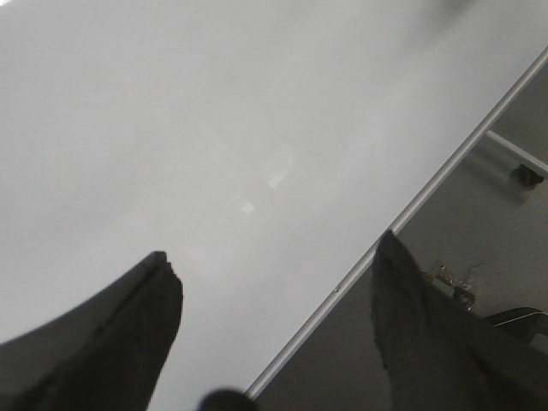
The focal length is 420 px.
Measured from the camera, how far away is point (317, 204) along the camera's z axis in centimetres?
39.8

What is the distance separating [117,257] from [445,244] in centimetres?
104.1

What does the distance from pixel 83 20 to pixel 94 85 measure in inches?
1.47

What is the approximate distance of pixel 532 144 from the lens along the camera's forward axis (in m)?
1.241

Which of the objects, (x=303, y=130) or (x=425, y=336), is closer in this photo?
(x=425, y=336)

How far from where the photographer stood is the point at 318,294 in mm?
441

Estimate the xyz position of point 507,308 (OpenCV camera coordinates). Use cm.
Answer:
(58.9, 30.9, 107.2)

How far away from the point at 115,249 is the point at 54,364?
252 mm

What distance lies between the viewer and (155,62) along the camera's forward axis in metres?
0.280

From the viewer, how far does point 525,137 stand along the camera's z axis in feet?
4.108

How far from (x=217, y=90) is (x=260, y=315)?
0.217 m

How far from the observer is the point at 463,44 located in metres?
0.437

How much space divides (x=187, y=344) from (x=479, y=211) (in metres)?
1.049

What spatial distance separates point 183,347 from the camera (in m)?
0.363

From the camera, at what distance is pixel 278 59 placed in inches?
12.94

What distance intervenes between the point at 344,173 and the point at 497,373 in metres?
0.344

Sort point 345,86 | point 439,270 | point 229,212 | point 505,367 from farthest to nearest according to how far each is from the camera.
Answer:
point 439,270, point 345,86, point 229,212, point 505,367

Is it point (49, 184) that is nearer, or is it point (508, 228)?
point (49, 184)

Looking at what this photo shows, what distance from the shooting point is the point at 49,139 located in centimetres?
26.0

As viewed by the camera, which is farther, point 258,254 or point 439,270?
point 439,270

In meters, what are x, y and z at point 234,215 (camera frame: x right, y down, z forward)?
(-0.034, 0.024, 0.351)

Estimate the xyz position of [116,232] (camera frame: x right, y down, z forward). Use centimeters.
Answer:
(-11.3, 3.3, 30.1)

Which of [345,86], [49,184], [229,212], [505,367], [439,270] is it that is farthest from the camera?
[439,270]
